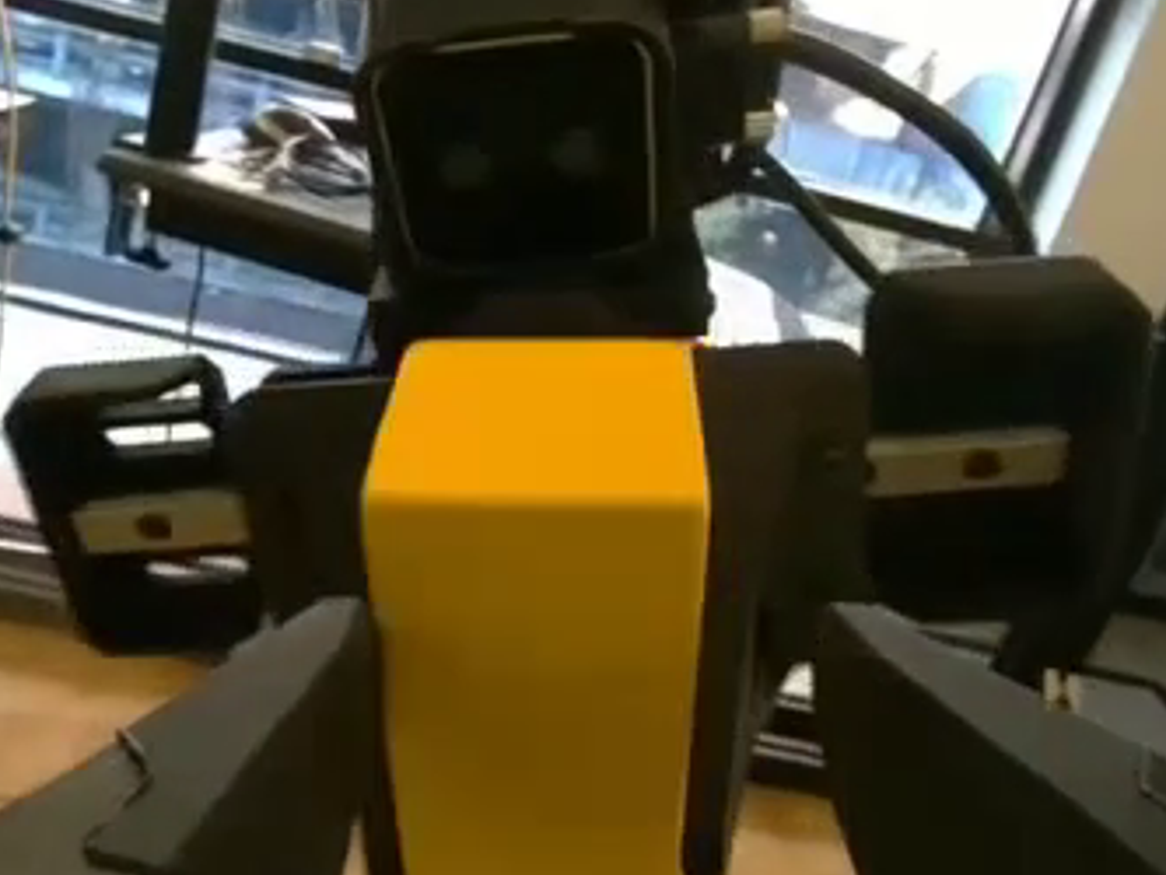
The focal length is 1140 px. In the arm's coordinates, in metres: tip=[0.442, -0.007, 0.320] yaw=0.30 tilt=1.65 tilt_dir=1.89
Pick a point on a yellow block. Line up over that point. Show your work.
Yellow block: at (537, 502)
Spot straight below the gripper: (577, 712)
Offset right in the picture: about -0.010 m
Offset up in the picture: about -0.004 m
Picture right, in the arm's axes = (cos(yaw), sin(yaw)) = (cos(0.30), sin(0.30)) = (0.955, 0.296)
Picture up, in the arm's axes = (-sin(yaw), cos(yaw)) = (-0.296, 0.955)
Move = offset right * picture right + offset up * picture up = -0.010 * (0.955, 0.296) + (-0.004) * (-0.296, 0.955) = (-0.008, -0.007) m
New position = tip + move = (0.442, -0.007) + (-0.008, -0.007) = (0.434, -0.014) m
Distance to move = sqrt((-0.008)^2 + (-0.007)^2) = 0.011 m
Lined up to begin with (within 0.02 m)? 0.011 < 0.02, so yes
